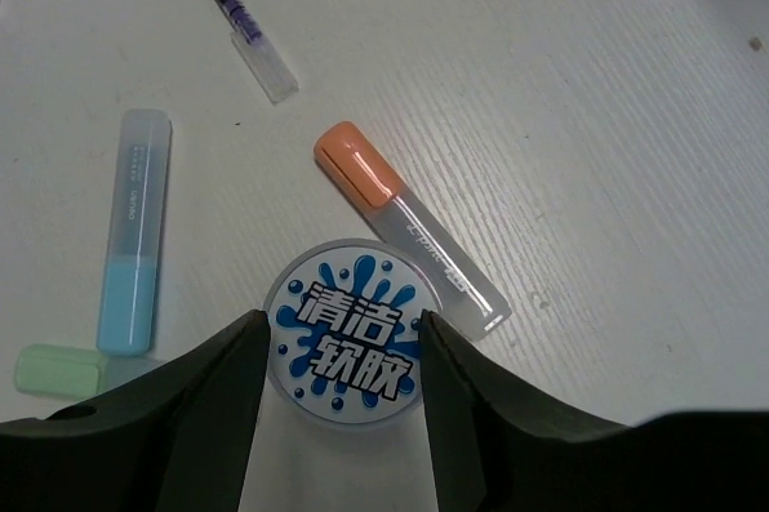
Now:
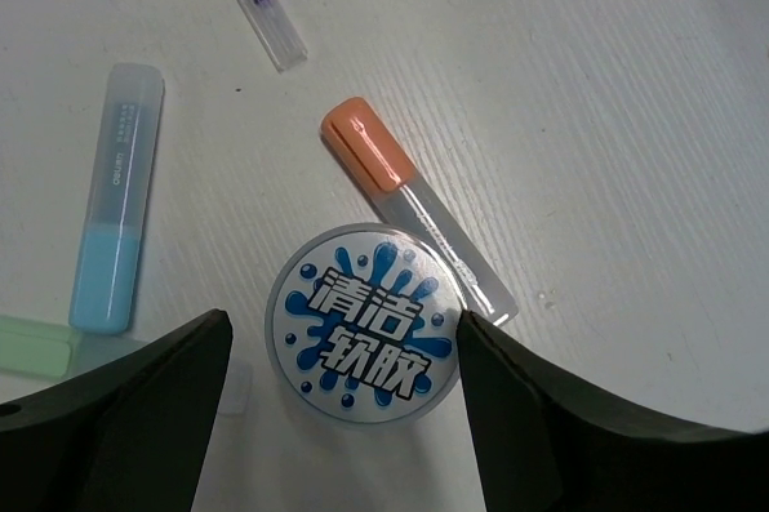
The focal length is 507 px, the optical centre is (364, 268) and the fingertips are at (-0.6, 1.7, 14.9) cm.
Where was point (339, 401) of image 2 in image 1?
[330, 404]
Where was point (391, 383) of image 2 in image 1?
[377, 386]
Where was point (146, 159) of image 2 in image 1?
[158, 194]
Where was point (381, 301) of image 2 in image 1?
[363, 310]
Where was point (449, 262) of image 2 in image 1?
[438, 269]
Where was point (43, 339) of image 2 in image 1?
[75, 363]
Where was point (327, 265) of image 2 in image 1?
[311, 279]
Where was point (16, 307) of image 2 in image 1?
[51, 336]
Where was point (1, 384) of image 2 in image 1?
[42, 405]
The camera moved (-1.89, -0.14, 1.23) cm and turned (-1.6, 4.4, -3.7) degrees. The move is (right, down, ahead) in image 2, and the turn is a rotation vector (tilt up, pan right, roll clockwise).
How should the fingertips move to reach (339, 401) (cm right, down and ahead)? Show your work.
Match in image 1: (330, 404)
Lens distortion: small
With the camera's turn undone = (330, 404) rotated by (1.6, -4.4, 3.7) degrees = (283, 386)
Shift in x = 283 - 339 = -56 px
Pixels from centre = 283 - 364 = -81 px
Depth = (focal length * move right - pixels from centre * move ahead) / shift = (507 * (-1.89) - (-81) * 1.23) / (-56) = (-958.23 - (-99.63)) / (-56) = -858.6 / (-56) = 15.3 cm
Right of the camera = (x - centre x) * depth / focal length = (339 - 364) * 15.3 / 507 = -0.8 cm
Down from the camera = (y - centre y) * depth / focal length = (401 - 268) * 15.3 / 507 = 4.0 cm
Offset = (right, down, depth) - fingertips = (-0.8, 4.0, 15.3) - (-0.6, 1.7, 14.9) = (-0.2, 2.3, 0.4) cm
Between the fingers? maybe
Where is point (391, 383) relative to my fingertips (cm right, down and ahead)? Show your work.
Match in image 1: (377, 386)
Lens distortion: small
With the camera's turn undone = (377, 386) rotated by (1.6, -4.4, 3.7) degrees = (331, 371)
Shift in x = 331 - 391 = -60 px
Pixels from centre = 331 - 364 = -33 px
Depth = (focal length * move right - pixels from centre * move ahead) / shift = (507 * (-1.89) - (-33) * 1.23) / (-60) = (-958.23 - (-40.59)) / (-60) = -917.64 / (-60) = 15.3 cm
Right of the camera = (x - centre x) * depth / focal length = (391 - 364) * 15.3 / 507 = 0.8 cm
Down from the camera = (y - centre y) * depth / focal length = (383 - 268) * 15.3 / 507 = 3.5 cm
Offset = (right, down, depth) - fingertips = (0.8, 3.5, 15.3) - (-0.6, 1.7, 14.9) = (1.4, 1.8, 0.4) cm
Between the fingers? maybe
